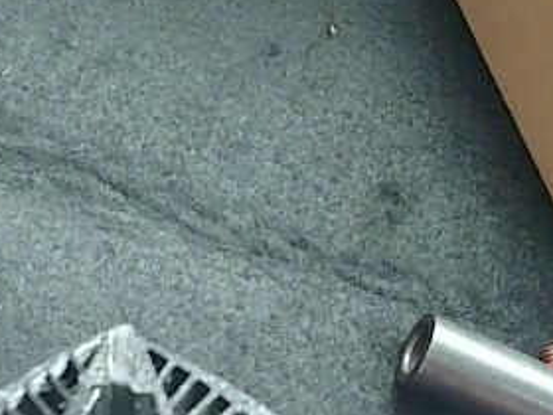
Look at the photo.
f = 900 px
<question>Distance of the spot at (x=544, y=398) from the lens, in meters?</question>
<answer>The depth is 0.201 m.</answer>
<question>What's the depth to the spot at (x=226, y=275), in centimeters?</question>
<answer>I'd say 20.1 cm.</answer>
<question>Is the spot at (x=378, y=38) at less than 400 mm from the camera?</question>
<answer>Yes.</answer>
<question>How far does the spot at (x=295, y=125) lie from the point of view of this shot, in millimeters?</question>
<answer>Its depth is about 229 mm.</answer>
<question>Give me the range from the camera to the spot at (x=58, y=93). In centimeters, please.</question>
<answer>That's 20.9 cm.</answer>
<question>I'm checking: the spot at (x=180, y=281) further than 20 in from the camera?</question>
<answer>No.</answer>
